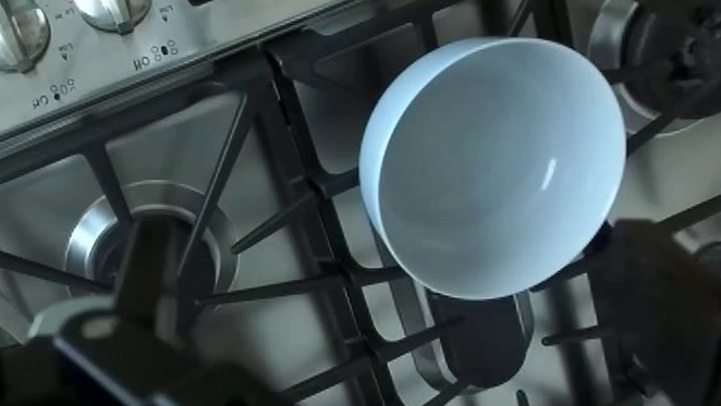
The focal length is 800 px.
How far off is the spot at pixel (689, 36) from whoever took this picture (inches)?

25.0

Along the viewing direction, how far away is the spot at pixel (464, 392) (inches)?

27.8

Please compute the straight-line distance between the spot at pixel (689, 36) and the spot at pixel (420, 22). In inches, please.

8.3

